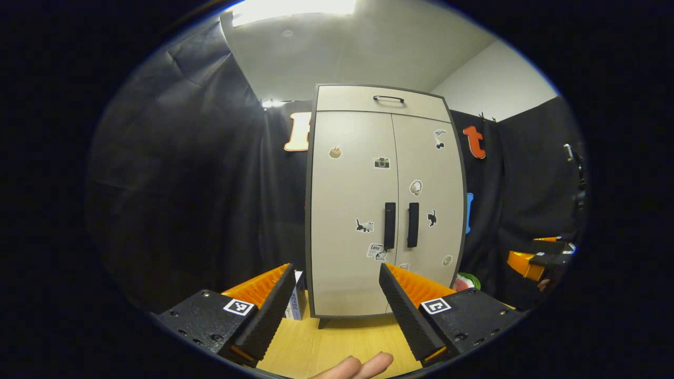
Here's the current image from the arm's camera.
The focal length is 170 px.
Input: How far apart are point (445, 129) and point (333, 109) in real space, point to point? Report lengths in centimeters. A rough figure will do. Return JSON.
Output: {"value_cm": 42}
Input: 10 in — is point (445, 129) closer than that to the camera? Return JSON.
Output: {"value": false}
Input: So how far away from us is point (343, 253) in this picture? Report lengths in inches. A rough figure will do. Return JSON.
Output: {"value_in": 18}
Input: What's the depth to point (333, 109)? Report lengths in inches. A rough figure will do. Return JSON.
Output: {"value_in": 20}
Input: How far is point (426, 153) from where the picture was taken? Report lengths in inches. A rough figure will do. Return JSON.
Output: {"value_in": 19}
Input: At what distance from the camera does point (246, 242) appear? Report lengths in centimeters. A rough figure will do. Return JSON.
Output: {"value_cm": 81}
